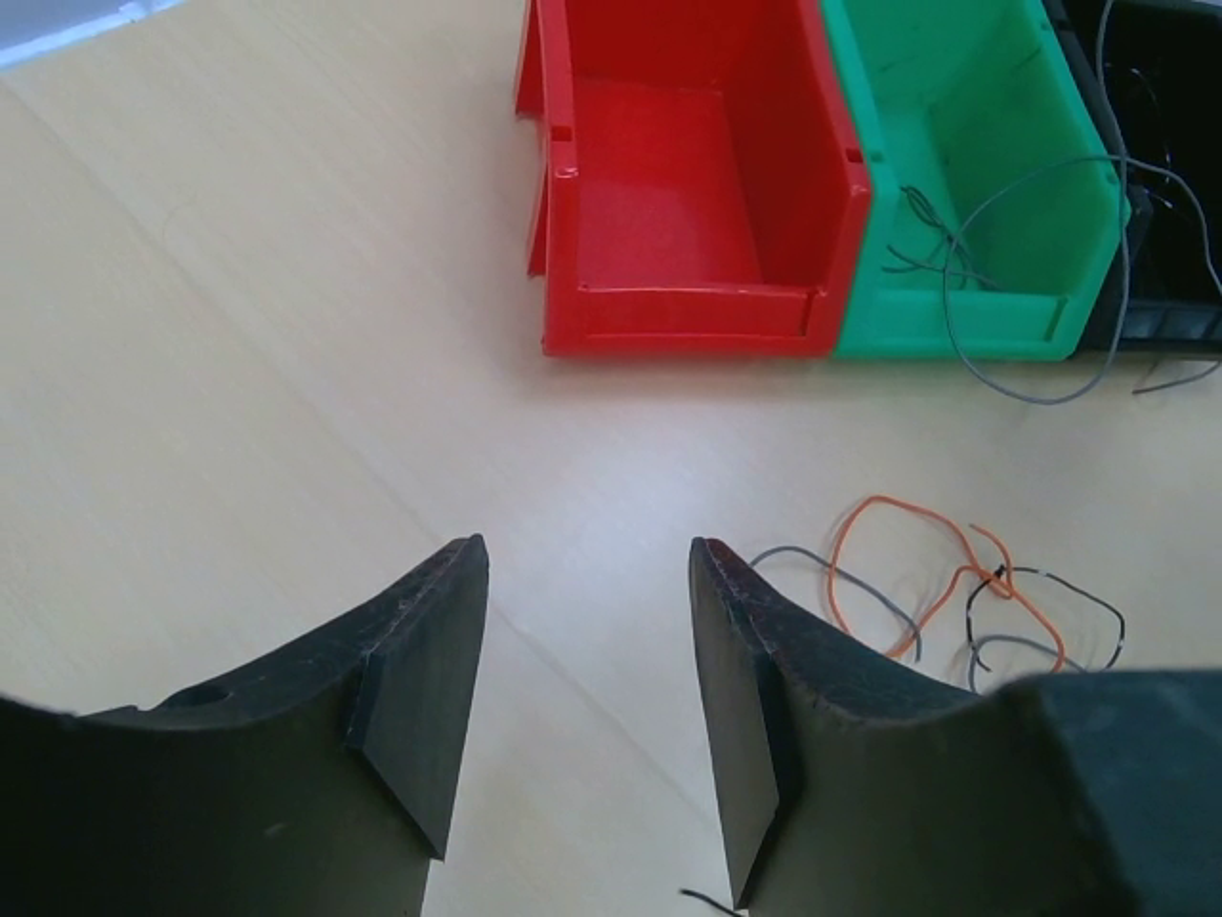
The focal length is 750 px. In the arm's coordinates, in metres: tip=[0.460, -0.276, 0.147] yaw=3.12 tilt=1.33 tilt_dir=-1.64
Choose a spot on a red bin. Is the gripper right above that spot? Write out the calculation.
Red bin: at (701, 211)
Spot straight below the gripper: (529, 663)
Error right in the image ≈ 0.071 m
Error up in the image ≈ 0.209 m
Image right, in the arm's axes = (cos(yaw), sin(yaw)) = (cos(3.12), sin(3.12)) = (-1.000, 0.022)
Image up, in the arm's axes = (-sin(yaw), cos(yaw)) = (-0.022, -1.000)
Move = error right · image right + error up · image up = 0.071 · (-1.000, 0.022) + 0.209 · (-0.022, -1.000) = (-0.076, -0.207) m
Target = tip + move = (0.460, -0.276) + (-0.076, -0.207) = (0.384, -0.483) m
Length of the move = √((-0.076)² + (-0.207)²) = 0.221 m
Lined up (within 0.02 m)? 0.221 ≥ 0.02, so no
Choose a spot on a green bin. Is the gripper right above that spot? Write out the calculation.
Green bin: at (961, 94)
Spot straight below the gripper: (529, 663)
Error right in the image ≈ 0.208 m
Error up in the image ≈ 0.290 m
Image right, in the arm's axes = (cos(yaw), sin(yaw)) = (cos(3.12), sin(3.12)) = (-1.000, 0.022)
Image up, in the arm's axes = (-sin(yaw), cos(yaw)) = (-0.022, -1.000)
Move = error right · image right + error up · image up = 0.208 · (-1.000, 0.022) + 0.290 · (-0.022, -1.000) = (-0.214, -0.285) m
Target = tip + move = (0.460, -0.276) + (-0.214, -0.285) = (0.246, -0.561) m
Length of the move = √((-0.214)² + (-0.285)²) = 0.356 m
Lined up (within 0.02 m)? 0.356 ≥ 0.02, so no
